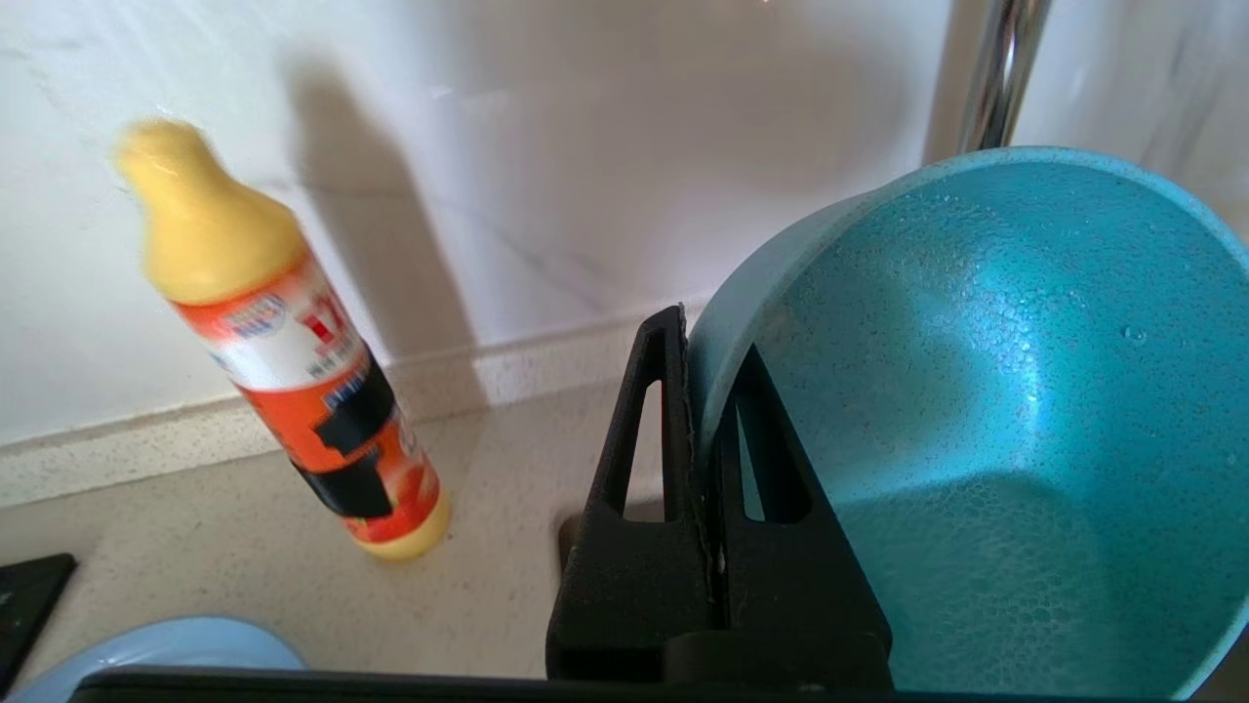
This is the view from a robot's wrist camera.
(1) Would the orange detergent bottle located at 293,360 go between two walls 0.03 m apart? True or false?
Solution: false
(2) Report the depth value at the teal bowl located at 987,419.
Solution: approx. 0.175 m
(3) What does the orange detergent bottle located at 293,360 measure lengthwise?
Solution: approx. 0.236 m
